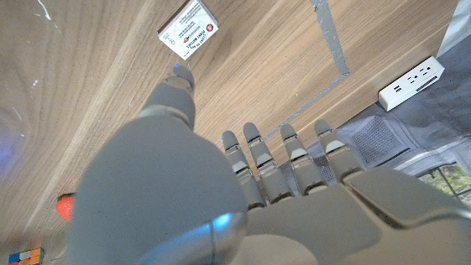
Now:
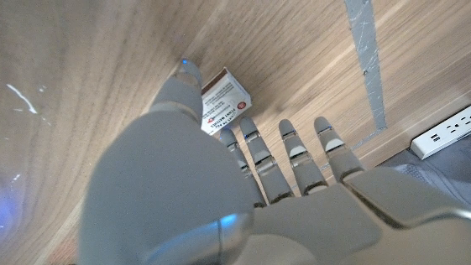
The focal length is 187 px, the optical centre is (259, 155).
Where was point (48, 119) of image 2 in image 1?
[59, 27]
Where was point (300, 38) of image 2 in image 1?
out of view
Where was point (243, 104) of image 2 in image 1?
[211, 26]
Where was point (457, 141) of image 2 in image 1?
[417, 93]
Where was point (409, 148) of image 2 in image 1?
[377, 102]
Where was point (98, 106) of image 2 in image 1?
[96, 18]
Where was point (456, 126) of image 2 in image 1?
[415, 77]
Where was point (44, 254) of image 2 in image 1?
[56, 174]
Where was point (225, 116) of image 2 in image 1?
[197, 38]
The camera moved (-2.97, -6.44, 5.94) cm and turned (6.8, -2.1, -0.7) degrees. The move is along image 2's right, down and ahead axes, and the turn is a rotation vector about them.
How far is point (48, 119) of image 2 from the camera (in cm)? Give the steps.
Same point in image 1: (59, 27)
Lens distortion: small, but non-square pixels can throw off triangulation
Depth ≈ 12.4 cm
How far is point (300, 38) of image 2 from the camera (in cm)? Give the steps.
Same point in image 1: out of view, so can't triangulate
Depth ≈ 14.6 cm
